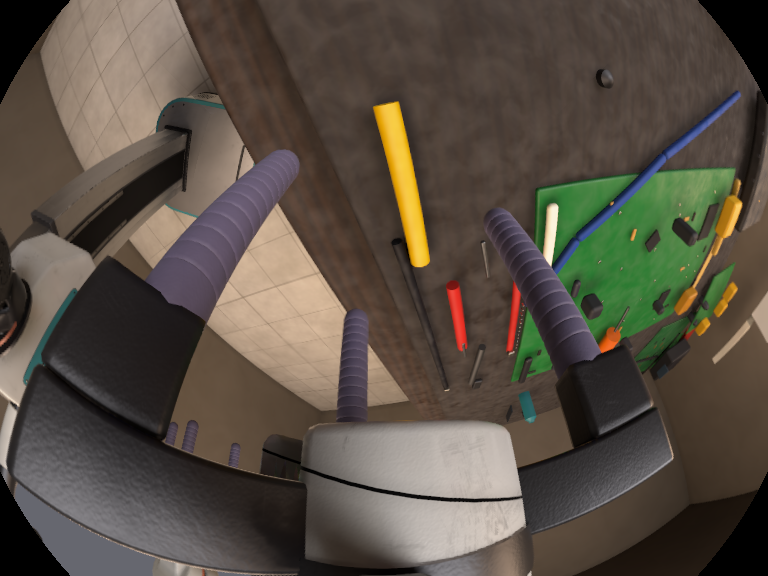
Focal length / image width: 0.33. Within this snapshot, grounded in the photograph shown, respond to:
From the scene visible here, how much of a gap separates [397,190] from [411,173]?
0.029 meters

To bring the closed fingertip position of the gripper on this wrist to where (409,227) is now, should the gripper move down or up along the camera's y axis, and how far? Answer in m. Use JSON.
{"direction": "up", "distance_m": 0.056}

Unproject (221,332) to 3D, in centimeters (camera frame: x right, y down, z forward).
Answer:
(-138.2, 37.9, 186.0)

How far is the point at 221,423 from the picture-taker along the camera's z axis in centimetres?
159.1

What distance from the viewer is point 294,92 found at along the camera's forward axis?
0.266 metres

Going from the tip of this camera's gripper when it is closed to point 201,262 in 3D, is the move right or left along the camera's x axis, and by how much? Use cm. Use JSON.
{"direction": "left", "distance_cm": 3.5}

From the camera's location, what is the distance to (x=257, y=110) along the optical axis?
276mm

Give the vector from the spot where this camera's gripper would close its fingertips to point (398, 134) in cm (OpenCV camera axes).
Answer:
(1.8, -14.6, 11.7)

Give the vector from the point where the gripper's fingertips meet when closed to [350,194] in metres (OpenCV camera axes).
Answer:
(-0.045, -0.101, 0.198)

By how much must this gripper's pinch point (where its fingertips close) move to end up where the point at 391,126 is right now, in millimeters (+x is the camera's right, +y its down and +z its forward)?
(10, -152, 109)

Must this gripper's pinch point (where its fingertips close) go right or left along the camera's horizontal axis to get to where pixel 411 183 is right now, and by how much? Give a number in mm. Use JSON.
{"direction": "right", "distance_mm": 36}

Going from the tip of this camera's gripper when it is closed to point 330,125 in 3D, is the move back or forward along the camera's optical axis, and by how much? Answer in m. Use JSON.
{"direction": "forward", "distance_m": 0.129}

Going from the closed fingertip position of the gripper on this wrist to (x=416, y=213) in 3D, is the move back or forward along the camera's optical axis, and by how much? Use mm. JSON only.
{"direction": "forward", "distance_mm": 192}

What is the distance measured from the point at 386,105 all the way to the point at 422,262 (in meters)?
0.231

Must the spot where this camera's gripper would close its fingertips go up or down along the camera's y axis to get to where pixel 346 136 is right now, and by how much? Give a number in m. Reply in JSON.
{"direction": "up", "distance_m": 0.161}

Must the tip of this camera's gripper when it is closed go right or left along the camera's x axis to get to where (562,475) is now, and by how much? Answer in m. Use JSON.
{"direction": "right", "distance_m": 0.042}

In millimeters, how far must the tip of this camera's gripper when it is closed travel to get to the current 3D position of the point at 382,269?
296

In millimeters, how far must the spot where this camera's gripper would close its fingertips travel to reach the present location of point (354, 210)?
236

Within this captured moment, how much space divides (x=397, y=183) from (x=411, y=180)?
18mm

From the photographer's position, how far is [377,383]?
2505 mm
